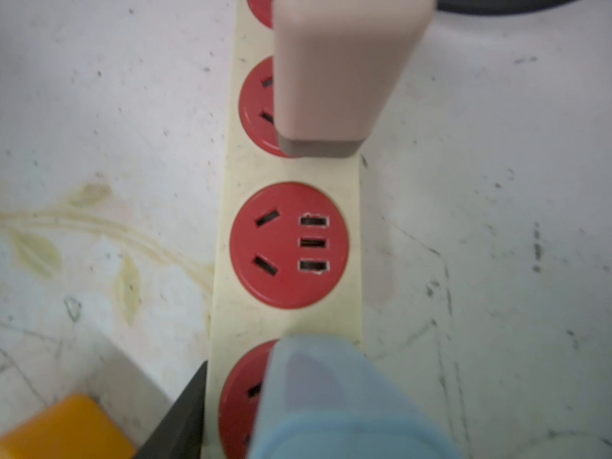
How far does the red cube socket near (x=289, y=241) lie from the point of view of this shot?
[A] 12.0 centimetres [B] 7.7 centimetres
B
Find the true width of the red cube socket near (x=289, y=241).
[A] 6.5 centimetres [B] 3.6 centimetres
B
